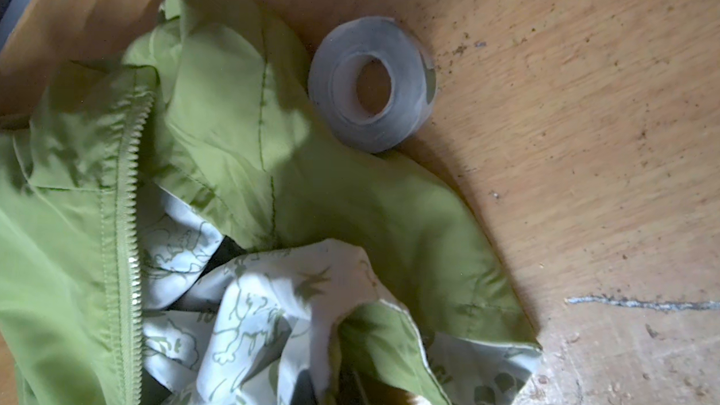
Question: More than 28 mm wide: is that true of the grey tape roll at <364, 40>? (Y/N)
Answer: Y.

